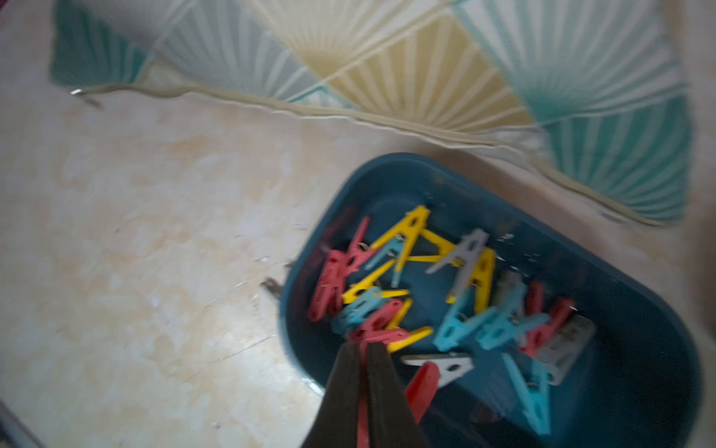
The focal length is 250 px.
| the surface at column 152, row 226 z-depth | 265 millimetres |
| depth of the surface at column 274, row 230 | 253 millimetres |
| depth margin the surface at column 127, row 344 over the surface at column 392, row 24 | 116 millimetres |
